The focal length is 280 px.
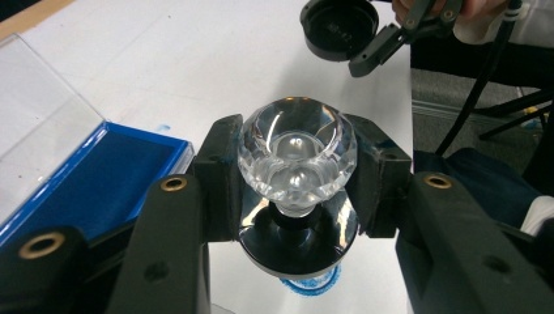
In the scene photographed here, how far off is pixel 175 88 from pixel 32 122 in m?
0.14

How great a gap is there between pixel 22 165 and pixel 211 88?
17.9cm

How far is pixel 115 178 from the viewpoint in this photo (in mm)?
215

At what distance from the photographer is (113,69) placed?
12.83 inches

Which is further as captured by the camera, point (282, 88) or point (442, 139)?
point (442, 139)

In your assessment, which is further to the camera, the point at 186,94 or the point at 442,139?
the point at 442,139

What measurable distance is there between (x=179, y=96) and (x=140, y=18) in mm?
191

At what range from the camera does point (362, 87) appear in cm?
30.8

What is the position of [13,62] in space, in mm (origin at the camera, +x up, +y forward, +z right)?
(68, 201, -188)

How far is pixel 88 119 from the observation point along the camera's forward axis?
27.6cm

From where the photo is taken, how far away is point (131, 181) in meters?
0.21

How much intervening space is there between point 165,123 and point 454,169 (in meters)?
0.31

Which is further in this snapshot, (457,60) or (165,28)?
(457,60)

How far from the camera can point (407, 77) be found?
0.32 metres

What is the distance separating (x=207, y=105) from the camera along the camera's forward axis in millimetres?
289

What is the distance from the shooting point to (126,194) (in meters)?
0.21

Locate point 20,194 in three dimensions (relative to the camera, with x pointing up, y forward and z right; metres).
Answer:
(-0.029, 0.223, -0.204)

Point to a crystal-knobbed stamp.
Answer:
(297, 157)
